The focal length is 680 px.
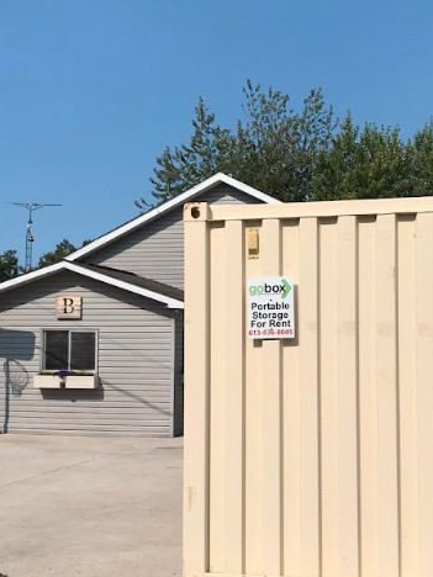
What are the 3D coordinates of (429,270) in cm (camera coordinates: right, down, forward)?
(125, -11, 394)

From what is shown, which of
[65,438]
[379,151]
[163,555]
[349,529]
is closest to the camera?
[349,529]

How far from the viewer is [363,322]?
13.2ft

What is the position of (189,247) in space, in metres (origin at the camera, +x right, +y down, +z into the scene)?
(-0.16, -0.25, 4.29)

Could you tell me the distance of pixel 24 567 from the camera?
507cm

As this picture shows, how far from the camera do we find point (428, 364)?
153 inches

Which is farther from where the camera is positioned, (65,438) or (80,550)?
(65,438)

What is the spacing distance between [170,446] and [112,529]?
5.87 meters

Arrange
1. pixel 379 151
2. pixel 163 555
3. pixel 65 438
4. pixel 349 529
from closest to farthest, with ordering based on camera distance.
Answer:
pixel 349 529 → pixel 163 555 → pixel 65 438 → pixel 379 151

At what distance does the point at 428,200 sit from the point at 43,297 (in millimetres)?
10985

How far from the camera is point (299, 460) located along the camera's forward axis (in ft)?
13.2

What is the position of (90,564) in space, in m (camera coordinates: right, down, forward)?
(-0.94, 2.07, 5.09)

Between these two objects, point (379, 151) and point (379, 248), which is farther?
point (379, 151)

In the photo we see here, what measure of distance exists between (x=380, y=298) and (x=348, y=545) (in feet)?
4.84

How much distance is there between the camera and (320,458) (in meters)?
4.00

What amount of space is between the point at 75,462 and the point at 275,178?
25.3 metres

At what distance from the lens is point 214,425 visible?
4199 mm

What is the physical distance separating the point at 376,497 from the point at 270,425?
0.76 metres

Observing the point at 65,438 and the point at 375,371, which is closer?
the point at 375,371

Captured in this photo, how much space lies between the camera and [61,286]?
547 inches

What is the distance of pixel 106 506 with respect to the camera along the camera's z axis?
281 inches

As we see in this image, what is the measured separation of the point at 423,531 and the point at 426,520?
0.07 metres

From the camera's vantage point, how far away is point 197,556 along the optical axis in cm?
415
